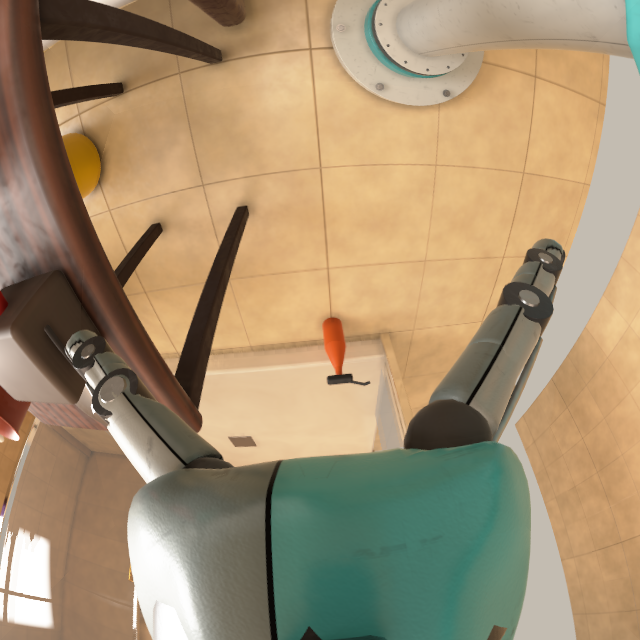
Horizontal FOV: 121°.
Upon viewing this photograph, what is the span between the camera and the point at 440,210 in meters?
1.026

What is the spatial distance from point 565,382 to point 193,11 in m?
2.991

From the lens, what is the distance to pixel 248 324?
134.9 centimetres

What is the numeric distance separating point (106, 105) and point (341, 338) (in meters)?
1.271

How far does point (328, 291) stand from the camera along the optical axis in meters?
1.255

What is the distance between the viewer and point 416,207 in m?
1.017

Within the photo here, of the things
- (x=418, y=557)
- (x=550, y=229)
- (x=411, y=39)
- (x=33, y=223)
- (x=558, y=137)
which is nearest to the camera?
(x=418, y=557)

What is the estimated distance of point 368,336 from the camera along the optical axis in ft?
4.779

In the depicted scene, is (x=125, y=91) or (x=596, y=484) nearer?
(x=125, y=91)

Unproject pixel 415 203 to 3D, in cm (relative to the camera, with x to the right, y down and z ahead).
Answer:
(34.5, -42.1, 100.6)

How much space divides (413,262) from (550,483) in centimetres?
244.4

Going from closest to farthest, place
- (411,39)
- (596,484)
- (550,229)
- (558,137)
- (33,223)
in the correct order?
(33,223)
(411,39)
(558,137)
(550,229)
(596,484)

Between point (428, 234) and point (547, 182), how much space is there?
603mm

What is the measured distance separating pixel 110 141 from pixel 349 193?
0.865 meters

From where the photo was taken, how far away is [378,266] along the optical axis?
1186mm

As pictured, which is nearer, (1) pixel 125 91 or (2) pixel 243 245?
(1) pixel 125 91

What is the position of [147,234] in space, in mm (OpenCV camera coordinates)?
(-592, -294, 900)

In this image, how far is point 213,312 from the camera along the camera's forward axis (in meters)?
0.571

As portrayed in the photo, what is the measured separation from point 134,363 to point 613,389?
2394 mm

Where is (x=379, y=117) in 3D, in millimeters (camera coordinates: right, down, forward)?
(186, -634, 794)

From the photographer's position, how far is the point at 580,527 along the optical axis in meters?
1.347

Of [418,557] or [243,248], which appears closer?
[418,557]

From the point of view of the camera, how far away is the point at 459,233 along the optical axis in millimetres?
1095
